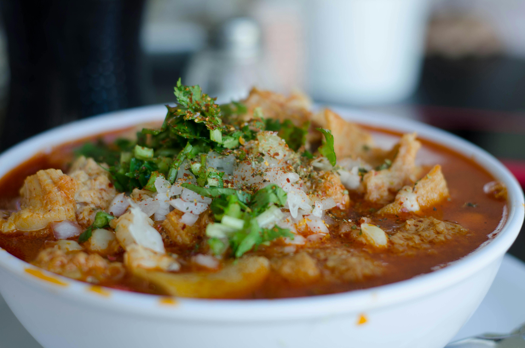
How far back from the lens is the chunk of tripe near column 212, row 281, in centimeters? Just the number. 21
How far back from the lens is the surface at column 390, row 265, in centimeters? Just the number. 22
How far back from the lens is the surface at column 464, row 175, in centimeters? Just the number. 31
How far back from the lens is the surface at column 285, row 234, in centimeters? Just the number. 23
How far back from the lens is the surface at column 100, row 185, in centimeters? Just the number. 27
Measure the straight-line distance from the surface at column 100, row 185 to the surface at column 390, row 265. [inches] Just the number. 5
